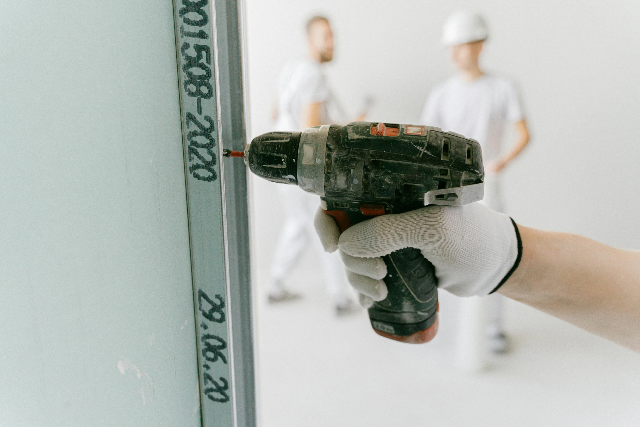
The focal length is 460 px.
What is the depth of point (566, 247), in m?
1.166
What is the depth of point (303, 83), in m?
2.432
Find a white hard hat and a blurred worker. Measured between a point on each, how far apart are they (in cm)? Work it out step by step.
White hard hat: pixel (464, 29), depth ≈ 234.1 cm
Blurred worker: pixel (482, 124), depth ≈ 236.6 cm
Gap in the image plane ≈ 49.5 cm
Depth gap = 236.6 - 234.1 = 2.5 cm
Total distance = √(gap in the image plane² + depth gap²) = √(49.5² + 2.5²) = 49.6 cm
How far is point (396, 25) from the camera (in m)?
3.039
